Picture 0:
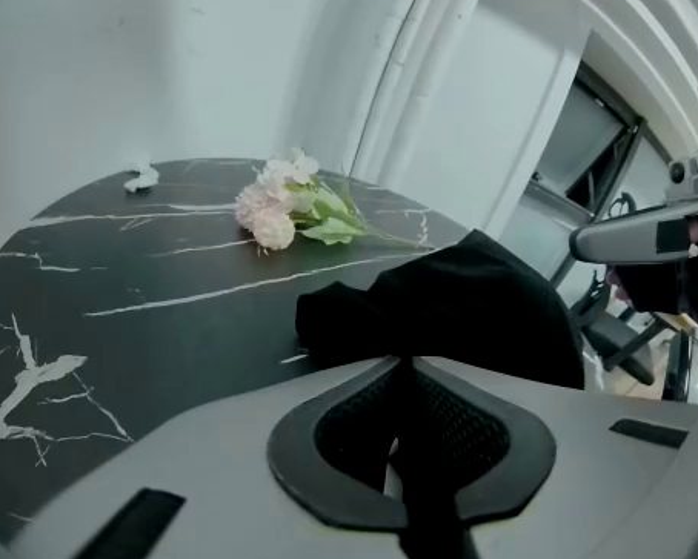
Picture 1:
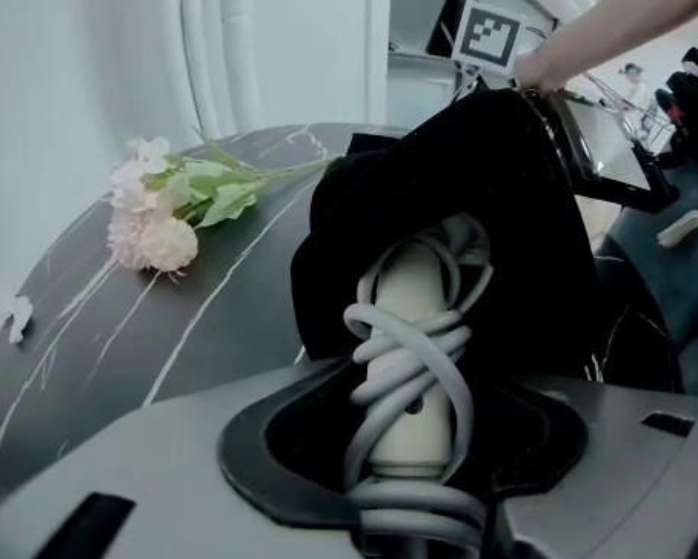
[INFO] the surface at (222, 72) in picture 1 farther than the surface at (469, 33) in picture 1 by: 13.9 inches
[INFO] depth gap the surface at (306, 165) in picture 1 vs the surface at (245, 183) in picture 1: 2.6 inches
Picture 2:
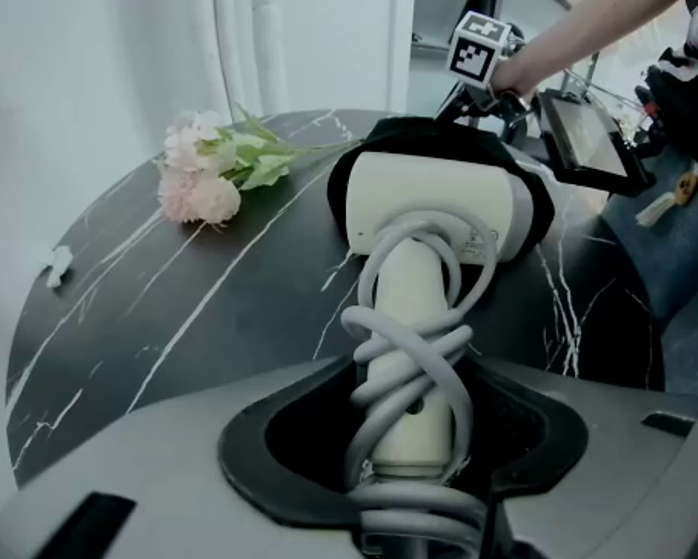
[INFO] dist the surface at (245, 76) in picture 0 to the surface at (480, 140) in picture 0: 35.8 inches
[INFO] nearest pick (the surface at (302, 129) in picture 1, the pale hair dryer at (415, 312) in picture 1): the pale hair dryer at (415, 312) in picture 1
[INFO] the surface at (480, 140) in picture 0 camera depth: 30.3 inches
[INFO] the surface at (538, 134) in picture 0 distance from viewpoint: 27.5 inches
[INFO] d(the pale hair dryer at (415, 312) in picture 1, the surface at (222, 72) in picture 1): 31.6 inches
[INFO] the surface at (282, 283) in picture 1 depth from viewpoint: 6.8 inches
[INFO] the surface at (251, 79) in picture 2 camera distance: 21.6 inches
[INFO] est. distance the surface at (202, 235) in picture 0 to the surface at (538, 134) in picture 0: 49.4 inches
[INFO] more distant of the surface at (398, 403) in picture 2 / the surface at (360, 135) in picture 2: the surface at (360, 135) in picture 2
